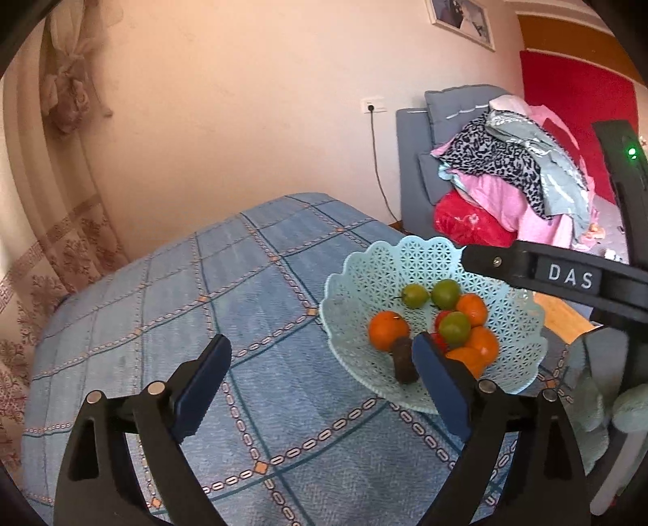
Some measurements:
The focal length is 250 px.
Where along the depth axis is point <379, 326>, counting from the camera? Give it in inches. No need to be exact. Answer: 8 inches
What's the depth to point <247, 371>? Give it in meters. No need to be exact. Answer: 0.24 meters
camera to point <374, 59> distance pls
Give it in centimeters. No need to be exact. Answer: 107 centimeters
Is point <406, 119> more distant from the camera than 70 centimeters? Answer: Yes
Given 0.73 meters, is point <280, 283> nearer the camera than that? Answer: Yes
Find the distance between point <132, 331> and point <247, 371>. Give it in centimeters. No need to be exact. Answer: 22 centimeters
